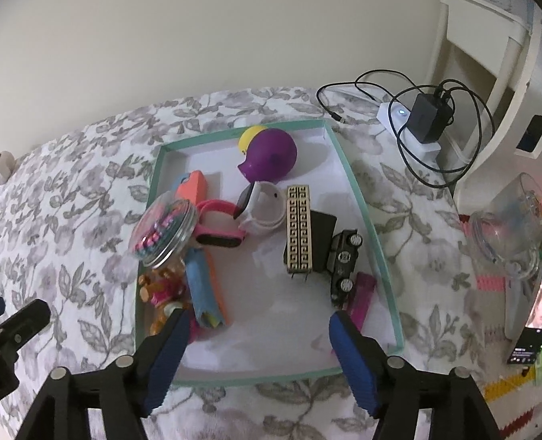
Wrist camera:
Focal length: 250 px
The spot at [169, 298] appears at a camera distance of 193 millimetres.
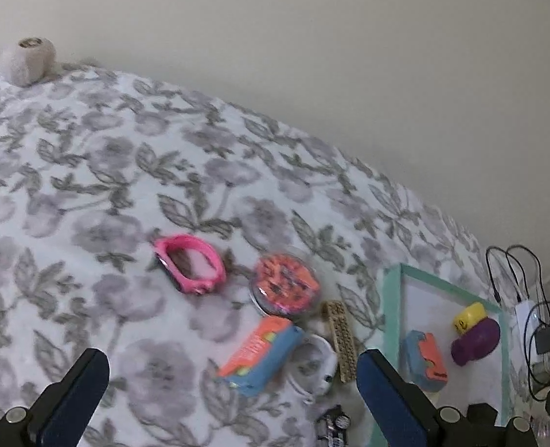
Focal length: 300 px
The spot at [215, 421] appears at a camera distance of 195 millimetres.
